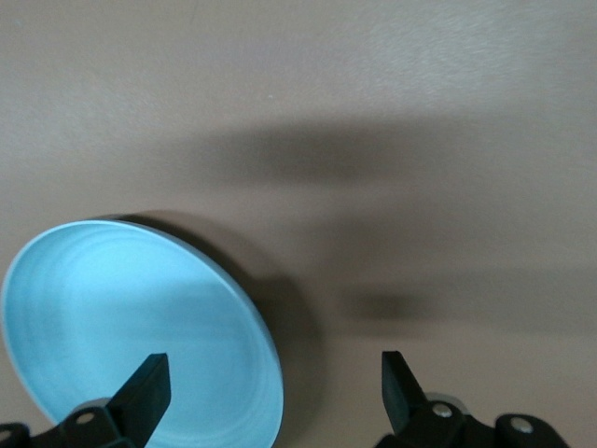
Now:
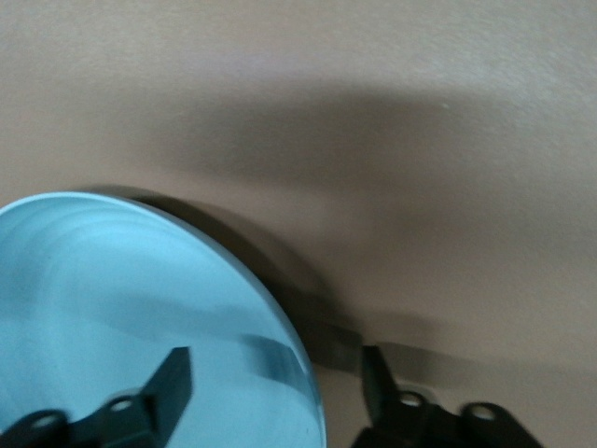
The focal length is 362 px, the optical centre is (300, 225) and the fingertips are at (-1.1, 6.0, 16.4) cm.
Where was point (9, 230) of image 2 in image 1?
[35, 260]
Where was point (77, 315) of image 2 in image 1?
[92, 321]
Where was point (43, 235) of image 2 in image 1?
[59, 260]
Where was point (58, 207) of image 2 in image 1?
[70, 235]
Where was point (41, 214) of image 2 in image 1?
[57, 242]
